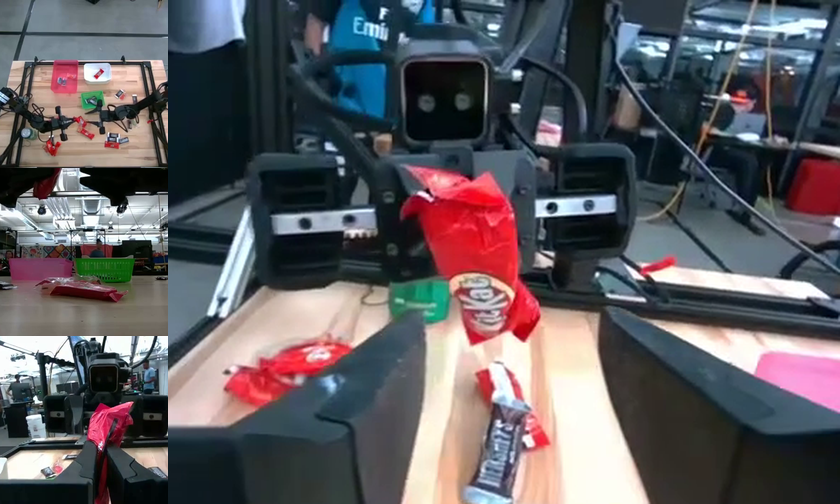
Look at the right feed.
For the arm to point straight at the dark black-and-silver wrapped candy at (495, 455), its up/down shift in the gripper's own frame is 18.5 centimetres down.
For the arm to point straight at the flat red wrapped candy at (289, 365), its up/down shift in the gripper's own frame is 15.6 centimetres down.
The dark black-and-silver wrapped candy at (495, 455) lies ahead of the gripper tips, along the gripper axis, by 15.3 centimetres.
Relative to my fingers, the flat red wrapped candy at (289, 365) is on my left.
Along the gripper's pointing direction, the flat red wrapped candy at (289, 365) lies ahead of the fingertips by 21.7 centimetres.
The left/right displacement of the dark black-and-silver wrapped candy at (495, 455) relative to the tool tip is 0.1 centimetres left.
